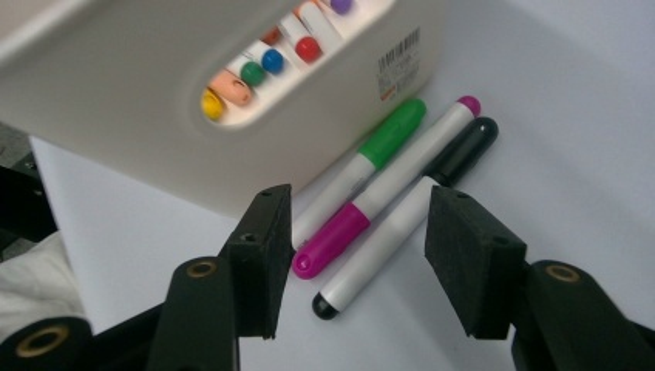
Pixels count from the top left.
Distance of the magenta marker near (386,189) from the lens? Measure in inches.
Depth: 7.0 inches.
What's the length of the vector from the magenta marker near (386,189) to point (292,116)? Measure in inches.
~2.7 inches
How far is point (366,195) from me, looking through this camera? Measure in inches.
The camera is 7.0 inches from point (366,195).
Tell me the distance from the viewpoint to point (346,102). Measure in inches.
6.0 inches.
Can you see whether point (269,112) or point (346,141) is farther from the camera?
The farther one is point (346,141).
